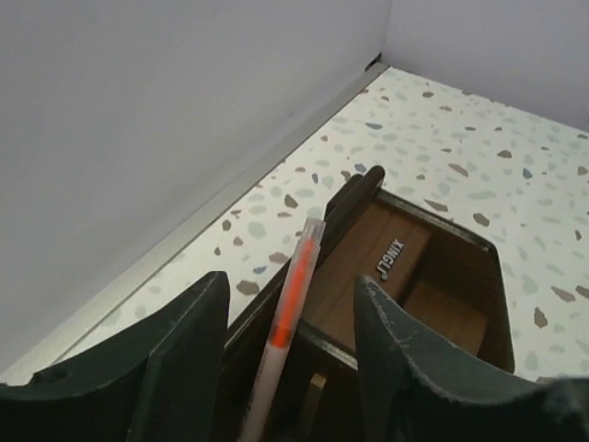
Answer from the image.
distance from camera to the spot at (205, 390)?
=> 118 mm.
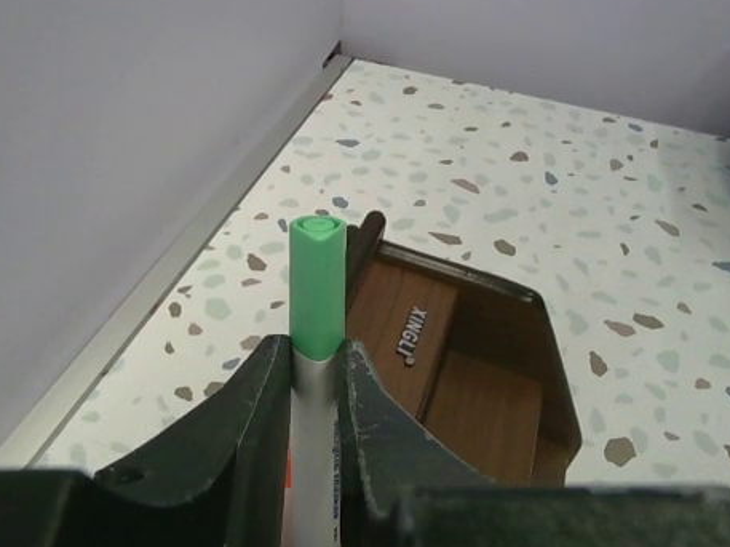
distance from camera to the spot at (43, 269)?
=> 355 mm.
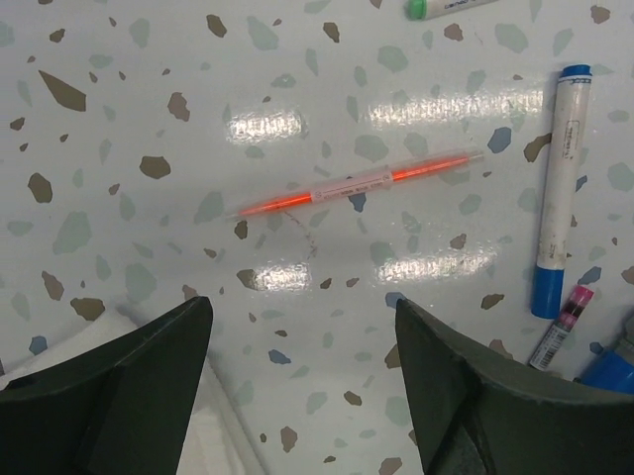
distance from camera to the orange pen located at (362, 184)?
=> 222 mm.
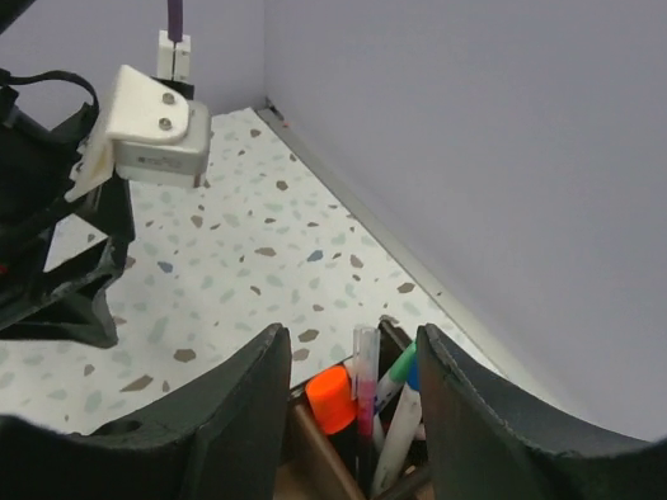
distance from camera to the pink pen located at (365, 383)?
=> 278 mm.
